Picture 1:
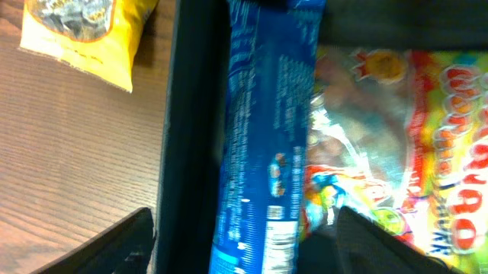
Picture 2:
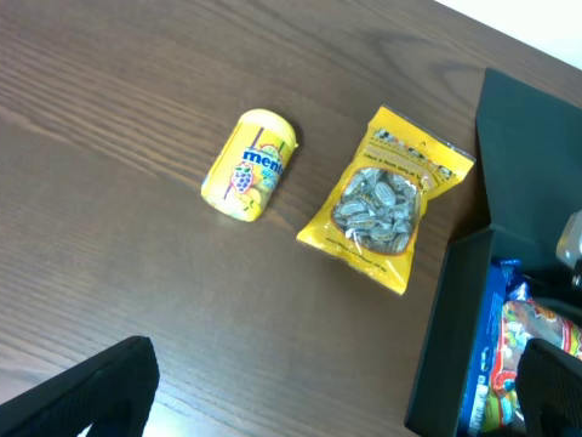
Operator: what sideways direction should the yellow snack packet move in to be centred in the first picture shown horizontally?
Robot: right
